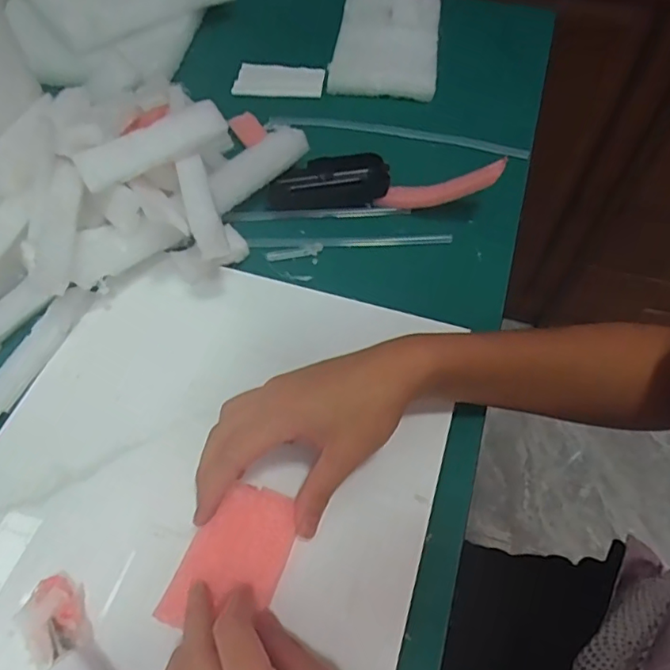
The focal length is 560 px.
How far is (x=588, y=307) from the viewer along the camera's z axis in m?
1.252

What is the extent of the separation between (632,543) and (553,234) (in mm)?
771

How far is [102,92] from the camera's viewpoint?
588 mm

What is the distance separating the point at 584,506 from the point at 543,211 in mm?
593

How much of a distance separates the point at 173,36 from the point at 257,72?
10.1 cm

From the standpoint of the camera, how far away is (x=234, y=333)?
0.436 m

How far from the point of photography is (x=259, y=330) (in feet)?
1.440

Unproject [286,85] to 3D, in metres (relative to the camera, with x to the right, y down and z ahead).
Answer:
(-0.055, -0.283, 0.632)

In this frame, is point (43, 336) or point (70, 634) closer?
point (70, 634)

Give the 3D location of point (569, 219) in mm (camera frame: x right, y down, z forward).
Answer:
(460, -226, 1089)

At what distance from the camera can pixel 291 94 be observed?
62.7 centimetres

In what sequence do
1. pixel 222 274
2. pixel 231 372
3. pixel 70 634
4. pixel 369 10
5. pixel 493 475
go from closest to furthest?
pixel 70 634
pixel 231 372
pixel 222 274
pixel 369 10
pixel 493 475

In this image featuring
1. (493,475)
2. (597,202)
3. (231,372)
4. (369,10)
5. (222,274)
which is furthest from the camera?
(493,475)

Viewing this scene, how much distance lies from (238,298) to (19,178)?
187mm

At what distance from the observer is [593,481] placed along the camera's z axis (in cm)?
114.8

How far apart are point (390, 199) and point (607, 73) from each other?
0.597 metres

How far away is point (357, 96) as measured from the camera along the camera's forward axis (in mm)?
611

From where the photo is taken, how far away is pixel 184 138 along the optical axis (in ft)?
1.440

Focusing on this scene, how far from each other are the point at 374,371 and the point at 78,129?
0.288 m

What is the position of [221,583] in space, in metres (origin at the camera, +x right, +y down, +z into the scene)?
(-0.067, 0.147, 0.328)

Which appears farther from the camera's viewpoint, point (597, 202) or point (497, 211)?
point (597, 202)

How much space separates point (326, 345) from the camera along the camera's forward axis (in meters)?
0.442

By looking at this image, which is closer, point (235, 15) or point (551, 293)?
point (235, 15)
